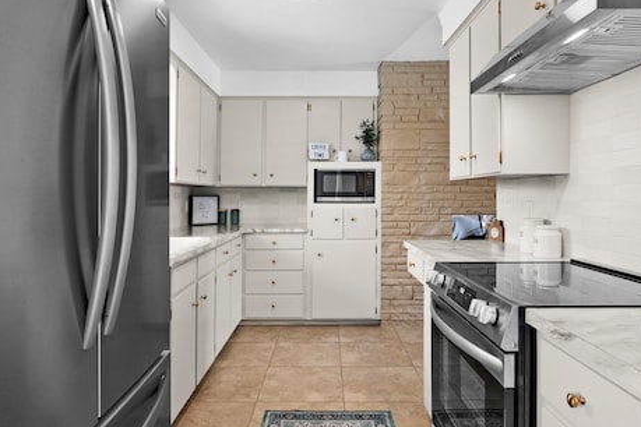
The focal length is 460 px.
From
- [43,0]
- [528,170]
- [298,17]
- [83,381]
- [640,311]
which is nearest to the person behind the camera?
[43,0]

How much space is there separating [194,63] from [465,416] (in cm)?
320

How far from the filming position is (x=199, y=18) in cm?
323

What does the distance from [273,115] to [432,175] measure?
167 cm

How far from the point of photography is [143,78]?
3.46ft

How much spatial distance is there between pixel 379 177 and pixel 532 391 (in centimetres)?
317

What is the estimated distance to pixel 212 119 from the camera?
433 centimetres

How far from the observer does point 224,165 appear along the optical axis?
4.59 m

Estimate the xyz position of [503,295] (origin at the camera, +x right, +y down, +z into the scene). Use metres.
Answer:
(0.51, 0.23, 1.29)

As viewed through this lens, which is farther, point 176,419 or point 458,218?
point 458,218

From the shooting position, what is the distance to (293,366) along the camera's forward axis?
3295 millimetres

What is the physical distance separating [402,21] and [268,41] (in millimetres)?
1099

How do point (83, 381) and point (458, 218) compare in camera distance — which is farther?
point (458, 218)

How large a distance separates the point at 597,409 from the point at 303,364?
2.61 metres

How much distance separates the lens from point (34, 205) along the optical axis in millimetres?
680

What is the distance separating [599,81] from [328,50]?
253cm

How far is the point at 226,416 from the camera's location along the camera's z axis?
255cm

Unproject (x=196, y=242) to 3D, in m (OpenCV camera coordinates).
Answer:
(-0.78, 0.18, 2.89)

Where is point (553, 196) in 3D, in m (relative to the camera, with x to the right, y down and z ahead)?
(1.13, -0.09, 2.21)

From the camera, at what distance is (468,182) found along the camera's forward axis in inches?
167

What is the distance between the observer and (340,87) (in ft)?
15.0

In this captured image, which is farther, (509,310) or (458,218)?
(458,218)

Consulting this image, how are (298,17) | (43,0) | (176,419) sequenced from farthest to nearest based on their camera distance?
(298,17), (176,419), (43,0)
